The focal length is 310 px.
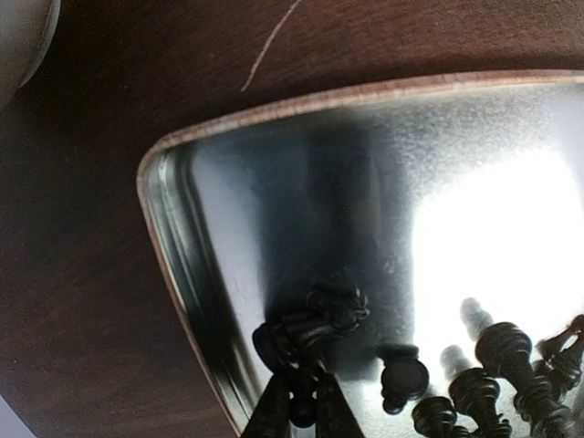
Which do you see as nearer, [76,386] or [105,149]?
[105,149]

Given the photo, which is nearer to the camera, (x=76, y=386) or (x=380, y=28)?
(x=380, y=28)

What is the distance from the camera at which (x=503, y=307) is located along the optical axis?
8.4cm

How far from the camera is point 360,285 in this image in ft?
0.287

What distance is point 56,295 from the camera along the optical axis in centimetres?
10.8

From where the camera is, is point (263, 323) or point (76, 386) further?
point (76, 386)

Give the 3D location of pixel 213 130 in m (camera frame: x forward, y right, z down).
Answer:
(0.068, -0.020, -0.023)

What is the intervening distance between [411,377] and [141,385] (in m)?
0.114

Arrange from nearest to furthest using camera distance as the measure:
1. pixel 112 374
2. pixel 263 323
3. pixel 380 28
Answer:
1. pixel 380 28
2. pixel 263 323
3. pixel 112 374

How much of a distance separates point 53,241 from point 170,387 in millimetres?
80

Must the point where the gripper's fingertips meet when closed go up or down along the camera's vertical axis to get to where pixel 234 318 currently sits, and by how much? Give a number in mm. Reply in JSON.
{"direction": "up", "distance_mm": 24}

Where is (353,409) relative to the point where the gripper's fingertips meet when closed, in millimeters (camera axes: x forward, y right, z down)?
(10, 19, 16)

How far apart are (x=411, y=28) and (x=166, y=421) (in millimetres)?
184

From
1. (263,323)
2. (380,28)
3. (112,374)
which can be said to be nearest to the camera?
(380,28)

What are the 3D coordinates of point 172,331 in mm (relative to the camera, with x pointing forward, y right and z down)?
(103, -47, 38)

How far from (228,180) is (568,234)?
11.0 cm

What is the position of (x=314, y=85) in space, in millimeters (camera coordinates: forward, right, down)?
(75, 4, -37)

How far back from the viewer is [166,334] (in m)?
0.104

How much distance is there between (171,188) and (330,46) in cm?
5.9

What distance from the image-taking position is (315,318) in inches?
3.34

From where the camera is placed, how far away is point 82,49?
0.254 ft

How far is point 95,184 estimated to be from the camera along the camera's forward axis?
0.090 metres

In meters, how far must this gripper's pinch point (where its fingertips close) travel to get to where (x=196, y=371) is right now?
0.044

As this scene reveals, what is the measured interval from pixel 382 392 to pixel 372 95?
0.093 meters

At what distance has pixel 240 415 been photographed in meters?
0.096

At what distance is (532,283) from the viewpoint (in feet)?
0.265

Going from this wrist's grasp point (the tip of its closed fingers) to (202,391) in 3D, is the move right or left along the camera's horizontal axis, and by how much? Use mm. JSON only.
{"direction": "left", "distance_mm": 41}
